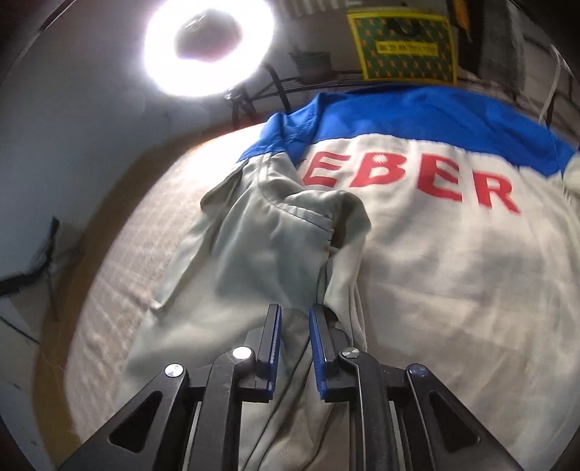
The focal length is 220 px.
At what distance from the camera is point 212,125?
1561 mm

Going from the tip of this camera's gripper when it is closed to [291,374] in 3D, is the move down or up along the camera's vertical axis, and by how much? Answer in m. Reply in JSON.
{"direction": "down", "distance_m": 0.025}

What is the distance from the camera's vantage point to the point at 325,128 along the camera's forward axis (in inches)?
9.23

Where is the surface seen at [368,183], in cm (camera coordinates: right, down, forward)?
(5.7, -5.2, 15.6)

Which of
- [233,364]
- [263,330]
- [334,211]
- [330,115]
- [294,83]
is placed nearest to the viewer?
[233,364]

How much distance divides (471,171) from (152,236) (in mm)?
353

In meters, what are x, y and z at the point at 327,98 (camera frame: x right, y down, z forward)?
(0.054, -0.237, 0.282)

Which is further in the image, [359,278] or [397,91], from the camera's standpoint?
[397,91]

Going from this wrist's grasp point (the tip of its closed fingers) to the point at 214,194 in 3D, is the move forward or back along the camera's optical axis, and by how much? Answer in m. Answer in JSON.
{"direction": "forward", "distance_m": 0.043}

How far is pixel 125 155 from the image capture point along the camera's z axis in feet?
6.001

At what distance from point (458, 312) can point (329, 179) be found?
0.136 metres

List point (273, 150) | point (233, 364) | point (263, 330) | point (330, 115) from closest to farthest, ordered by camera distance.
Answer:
point (233, 364), point (263, 330), point (273, 150), point (330, 115)

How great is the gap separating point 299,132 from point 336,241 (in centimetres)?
18.1

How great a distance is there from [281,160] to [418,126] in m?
0.153

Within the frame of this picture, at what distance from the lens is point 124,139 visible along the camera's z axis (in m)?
1.737

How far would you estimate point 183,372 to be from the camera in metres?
0.061

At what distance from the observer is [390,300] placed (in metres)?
0.105

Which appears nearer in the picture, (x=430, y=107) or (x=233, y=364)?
(x=233, y=364)

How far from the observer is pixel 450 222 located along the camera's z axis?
0.114 metres

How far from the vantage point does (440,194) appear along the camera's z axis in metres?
0.128

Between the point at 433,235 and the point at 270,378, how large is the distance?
0.115 m

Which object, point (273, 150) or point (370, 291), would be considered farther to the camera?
point (273, 150)

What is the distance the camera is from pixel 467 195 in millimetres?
119

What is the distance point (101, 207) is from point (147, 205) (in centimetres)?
213.0

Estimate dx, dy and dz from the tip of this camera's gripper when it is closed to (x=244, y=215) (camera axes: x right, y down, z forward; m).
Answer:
(-0.031, -0.060, 0.009)

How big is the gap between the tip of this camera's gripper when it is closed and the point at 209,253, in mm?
78

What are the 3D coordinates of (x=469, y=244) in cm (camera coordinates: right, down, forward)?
(10.5, -0.5, 10.2)
